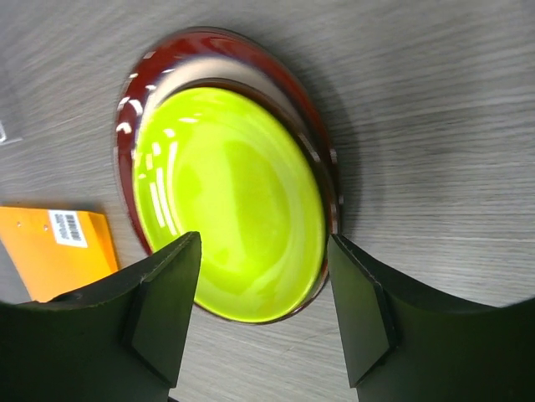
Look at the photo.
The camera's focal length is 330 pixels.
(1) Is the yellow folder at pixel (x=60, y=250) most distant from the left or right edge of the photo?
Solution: right
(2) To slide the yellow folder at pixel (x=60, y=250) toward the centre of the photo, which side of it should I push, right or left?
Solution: left
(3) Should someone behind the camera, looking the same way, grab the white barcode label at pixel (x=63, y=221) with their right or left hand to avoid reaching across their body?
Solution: left
